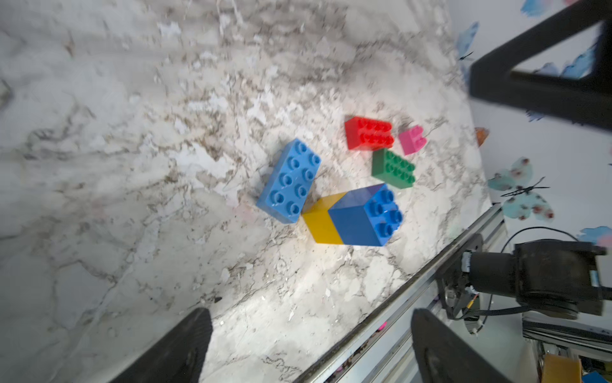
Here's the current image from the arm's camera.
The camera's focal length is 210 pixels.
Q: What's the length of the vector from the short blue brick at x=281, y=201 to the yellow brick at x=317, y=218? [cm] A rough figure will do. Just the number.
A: 4
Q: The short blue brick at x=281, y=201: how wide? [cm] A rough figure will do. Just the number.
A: 3
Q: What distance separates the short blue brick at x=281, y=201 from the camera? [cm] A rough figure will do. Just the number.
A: 17
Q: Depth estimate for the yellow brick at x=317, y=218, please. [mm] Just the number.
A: 186
